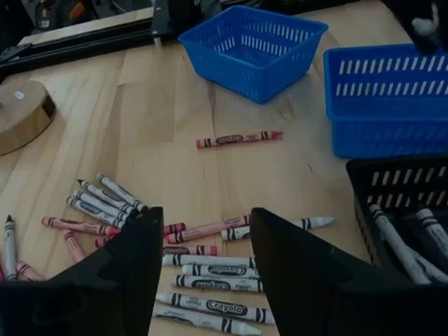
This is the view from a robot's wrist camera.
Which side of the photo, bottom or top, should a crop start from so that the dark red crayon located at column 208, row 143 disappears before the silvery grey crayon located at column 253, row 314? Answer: Top
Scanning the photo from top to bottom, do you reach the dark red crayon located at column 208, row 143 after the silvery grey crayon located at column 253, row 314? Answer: No
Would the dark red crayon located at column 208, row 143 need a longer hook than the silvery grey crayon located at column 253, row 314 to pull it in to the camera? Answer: Yes
